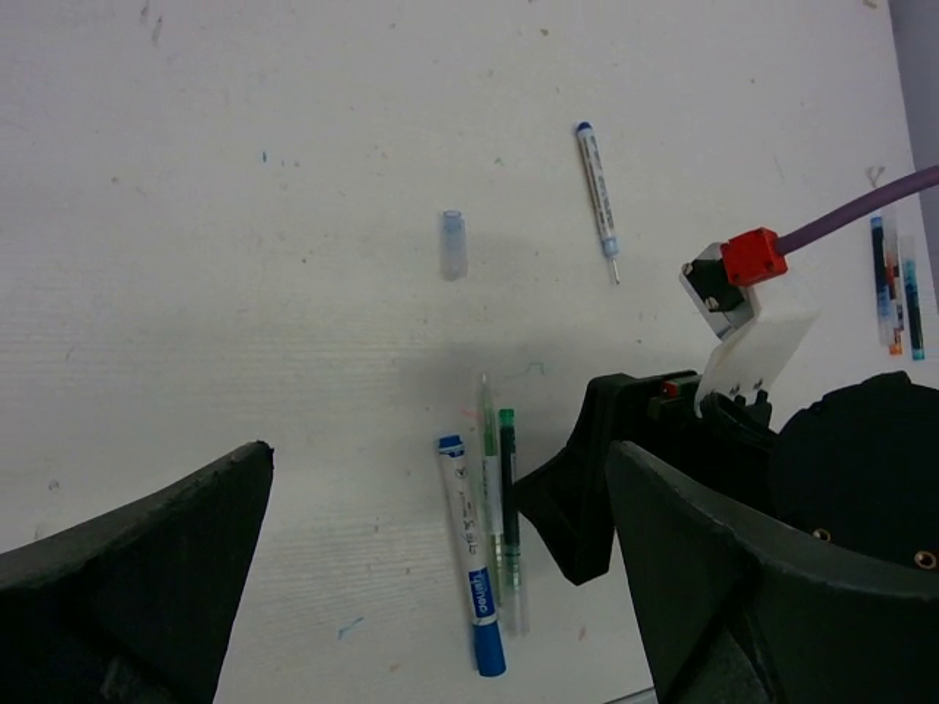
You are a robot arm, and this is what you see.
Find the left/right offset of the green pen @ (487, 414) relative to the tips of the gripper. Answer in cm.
1.5 cm right, roughly.

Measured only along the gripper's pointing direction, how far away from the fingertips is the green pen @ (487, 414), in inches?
5.4 in ahead.

